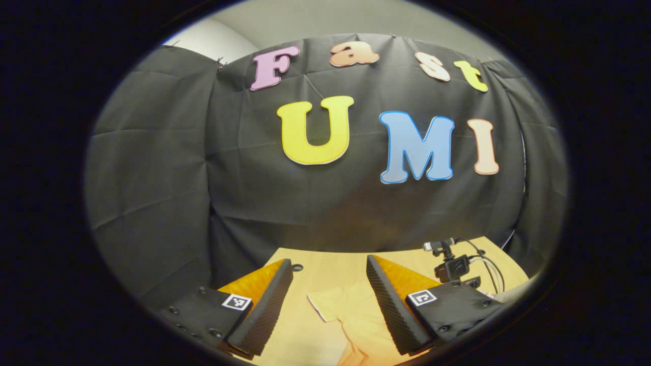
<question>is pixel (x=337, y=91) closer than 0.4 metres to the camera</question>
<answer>no</answer>
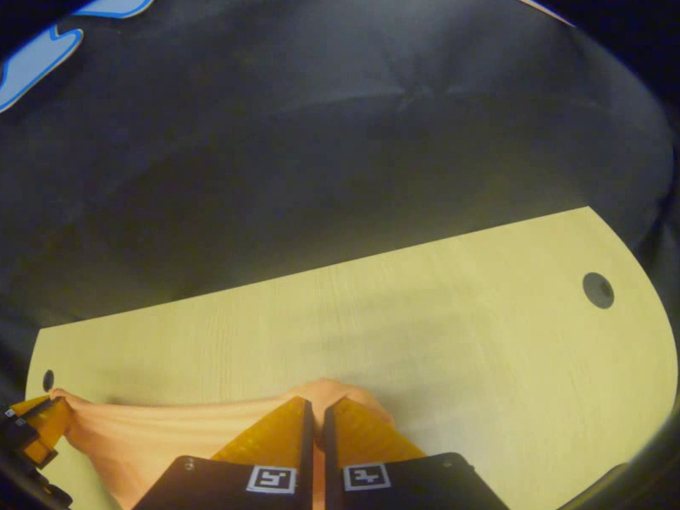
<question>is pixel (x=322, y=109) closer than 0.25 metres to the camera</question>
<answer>yes</answer>
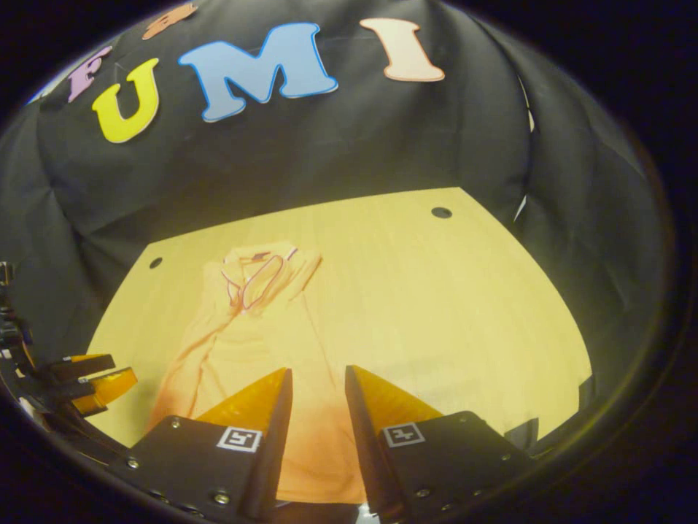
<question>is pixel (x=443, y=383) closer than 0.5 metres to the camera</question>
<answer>yes</answer>
